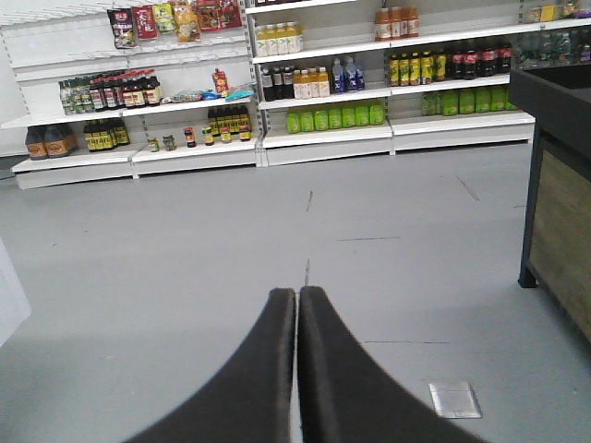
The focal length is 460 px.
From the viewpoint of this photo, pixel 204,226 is 94.3 in away.
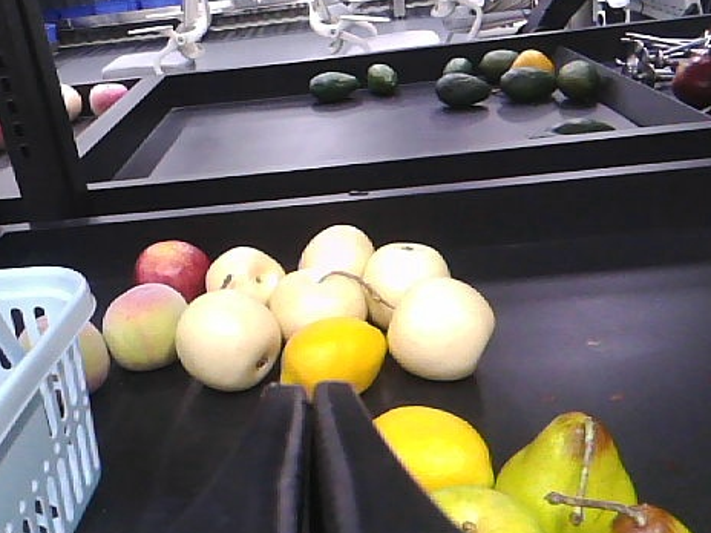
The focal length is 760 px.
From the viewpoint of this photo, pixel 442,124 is 49.6 in away.
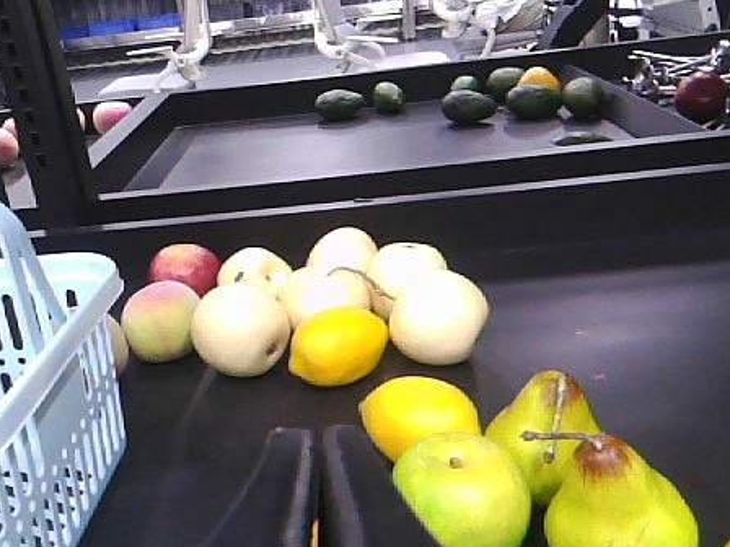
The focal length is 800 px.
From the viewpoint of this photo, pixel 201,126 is 64.5 in away.
